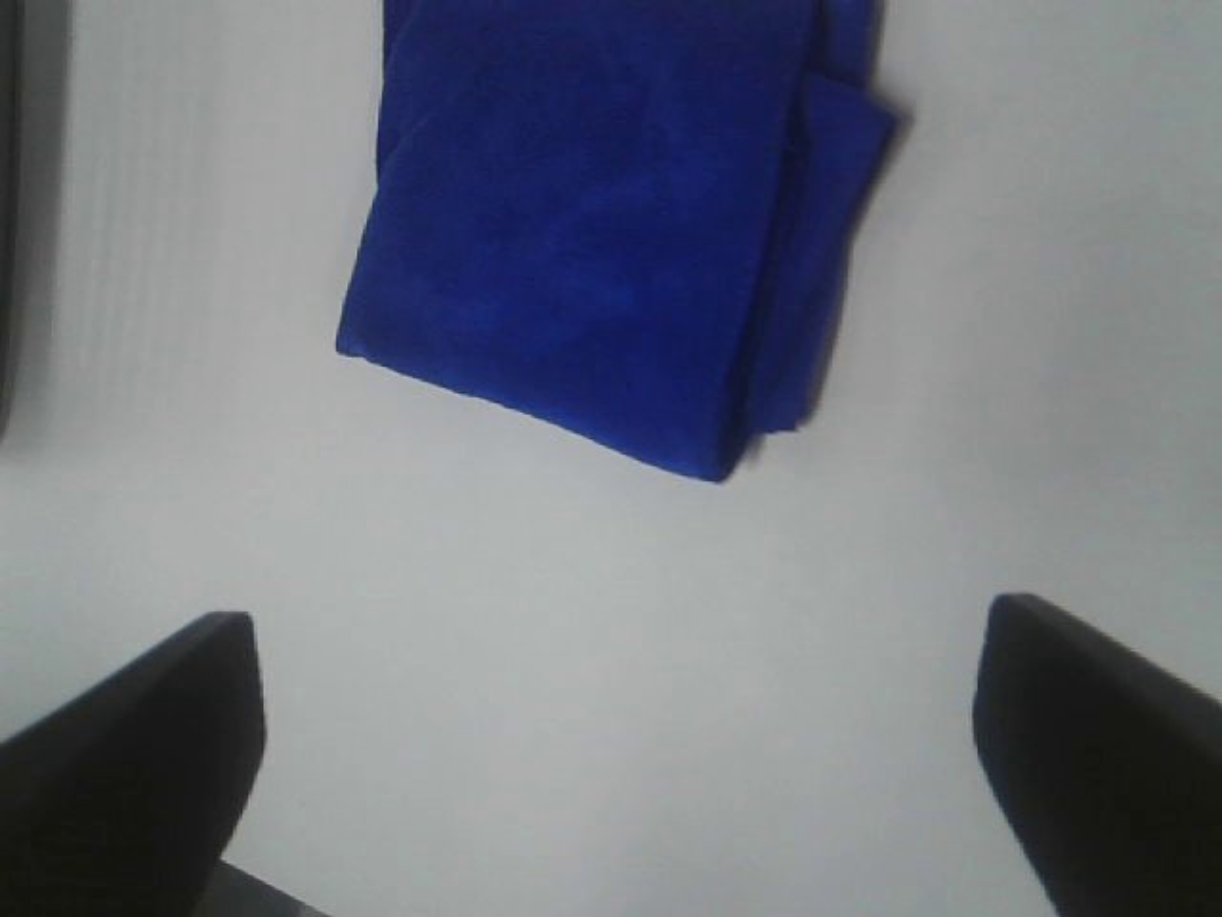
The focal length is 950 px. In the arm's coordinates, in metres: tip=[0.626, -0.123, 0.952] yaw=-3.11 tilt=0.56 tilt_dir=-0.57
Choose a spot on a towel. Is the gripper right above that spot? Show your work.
Towel: pixel (611, 213)
Spot straight below the gripper: (894, 487)
Offset right in the picture ≈ -0.091 m
Offset up in the picture ≈ 0.091 m
Picture right, in the arm's axes = (cos(yaw), sin(yaw)) = (cos(-3.11), sin(-3.11)) = (-1.000, -0.032)
Picture up, in the arm's axes = (-sin(yaw), cos(yaw)) = (0.032, -1.000)
Move = offset right × picture right + offset up × picture up = -0.091 × (-1.000, -0.032) + 0.091 × (0.032, -1.000) = (0.094, -0.088) m
Goal = tip + move = (0.626, -0.123) + (0.094, -0.088) = (0.720, -0.211) m
Distance to move = √(0.094² + (-0.088)²) = 0.129 m
Lined up (within 0.02 m)? 0.129 ≥ 0.02, so no
